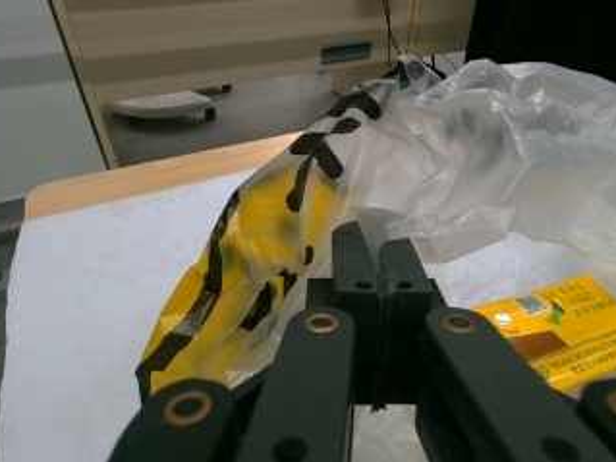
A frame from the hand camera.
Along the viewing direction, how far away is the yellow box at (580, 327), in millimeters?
151 mm
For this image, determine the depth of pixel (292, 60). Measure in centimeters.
149.2 cm
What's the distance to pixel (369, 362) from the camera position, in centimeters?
8.1 cm
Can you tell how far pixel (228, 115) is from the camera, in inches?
77.8 in
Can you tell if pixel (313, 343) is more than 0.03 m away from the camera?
yes
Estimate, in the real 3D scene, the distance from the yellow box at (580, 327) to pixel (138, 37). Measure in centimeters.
140.6 cm
